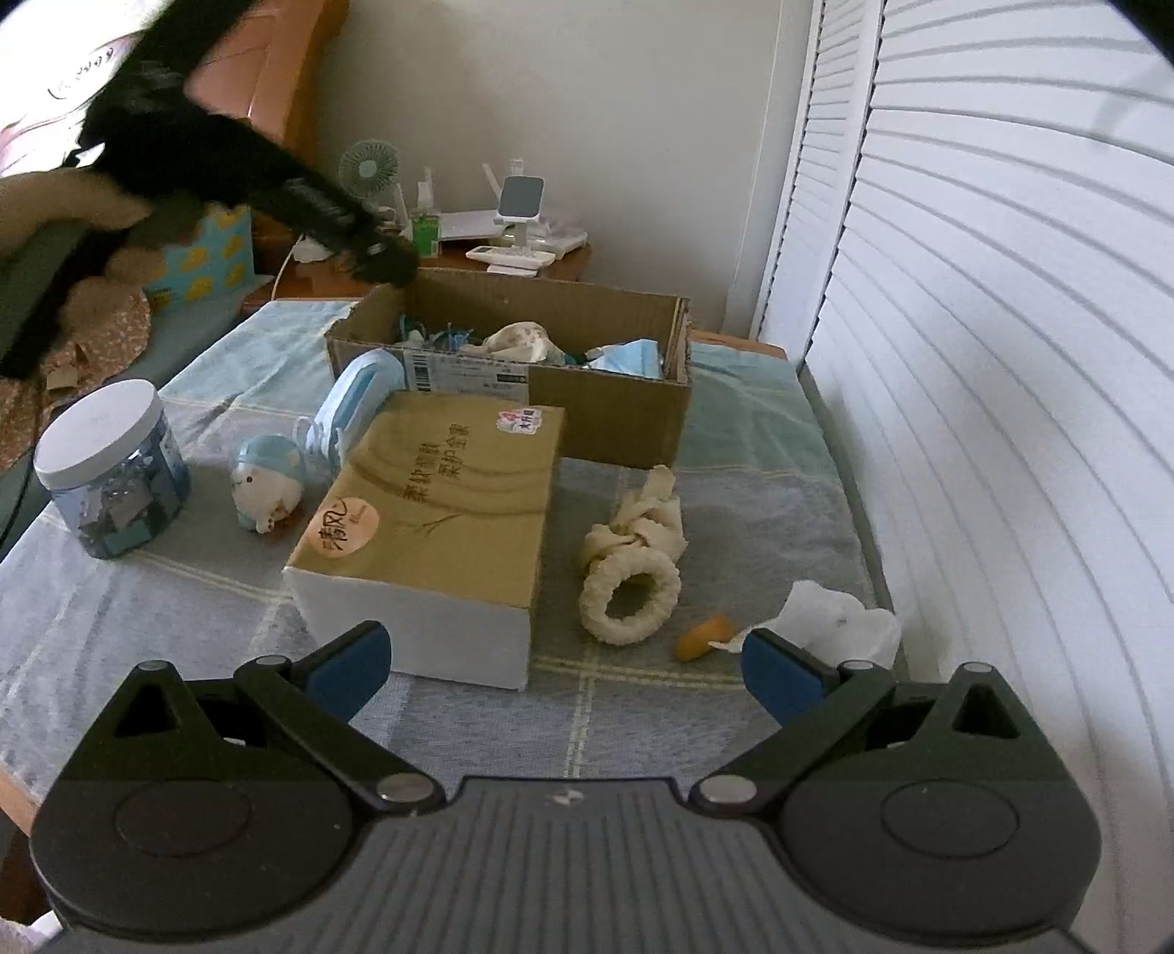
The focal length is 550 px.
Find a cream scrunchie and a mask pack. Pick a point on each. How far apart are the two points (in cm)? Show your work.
Cream scrunchie: pixel (596, 613), depth ≈ 23.3 cm
Mask pack: pixel (360, 399), depth ≈ 26.1 cm
Difference in the image plane ≈ 15.5 cm
Depth difference = 26.1 - 23.3 = 2.8 cm
Total distance = √(difference in the image plane² + depth difference²) = √(15.5² + 2.8²) = 15.8 cm
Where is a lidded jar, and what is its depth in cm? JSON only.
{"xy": [111, 469], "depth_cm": 22.6}
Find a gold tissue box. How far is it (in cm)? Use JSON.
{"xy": [441, 513], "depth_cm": 21.0}
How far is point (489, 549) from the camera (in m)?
0.201
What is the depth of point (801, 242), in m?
0.687
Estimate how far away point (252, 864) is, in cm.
3.7
